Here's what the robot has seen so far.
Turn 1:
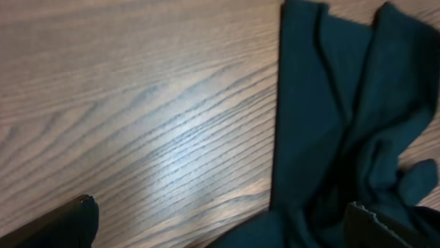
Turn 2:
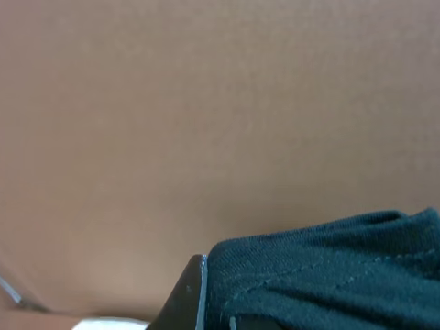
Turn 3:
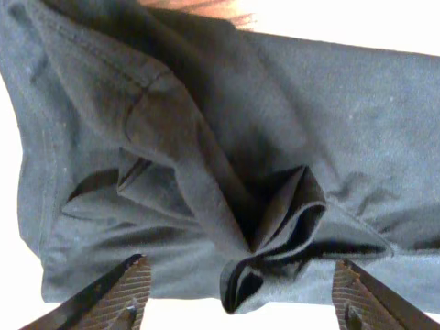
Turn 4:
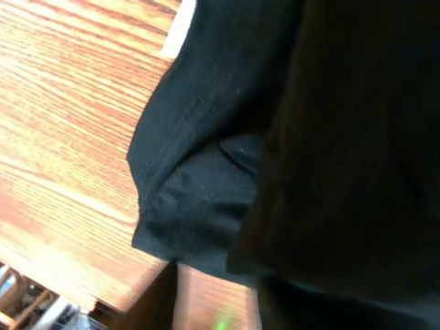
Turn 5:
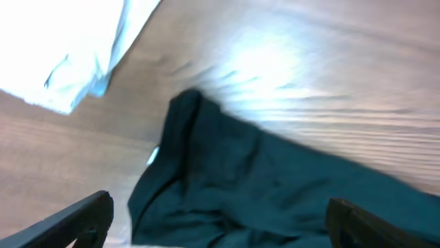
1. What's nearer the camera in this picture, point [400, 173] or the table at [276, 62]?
the table at [276, 62]
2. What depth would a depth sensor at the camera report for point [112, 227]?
13.3 inches
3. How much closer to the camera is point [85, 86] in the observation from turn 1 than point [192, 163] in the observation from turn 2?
4.2 inches
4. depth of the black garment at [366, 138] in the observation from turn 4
4.5 inches
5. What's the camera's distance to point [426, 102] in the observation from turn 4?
4.0 inches
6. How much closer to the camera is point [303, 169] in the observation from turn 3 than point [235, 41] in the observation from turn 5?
4.7 inches
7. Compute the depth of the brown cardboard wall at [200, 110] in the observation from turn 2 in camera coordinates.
11.9 inches
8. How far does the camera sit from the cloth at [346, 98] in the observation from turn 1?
12.1 inches
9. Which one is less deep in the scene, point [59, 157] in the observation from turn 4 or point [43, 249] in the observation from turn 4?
point [59, 157] in the observation from turn 4
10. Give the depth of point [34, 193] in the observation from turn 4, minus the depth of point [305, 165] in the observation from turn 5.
-2.9 inches
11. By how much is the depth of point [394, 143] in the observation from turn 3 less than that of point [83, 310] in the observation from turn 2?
18.1 inches
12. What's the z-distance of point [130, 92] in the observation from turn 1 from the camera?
9.7 inches
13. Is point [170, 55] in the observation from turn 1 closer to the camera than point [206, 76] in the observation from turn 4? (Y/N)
N
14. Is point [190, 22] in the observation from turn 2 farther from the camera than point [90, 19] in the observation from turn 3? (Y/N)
Y
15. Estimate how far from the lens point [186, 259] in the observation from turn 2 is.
18.4 inches
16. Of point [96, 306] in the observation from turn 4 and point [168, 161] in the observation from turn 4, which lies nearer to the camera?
point [168, 161] in the observation from turn 4
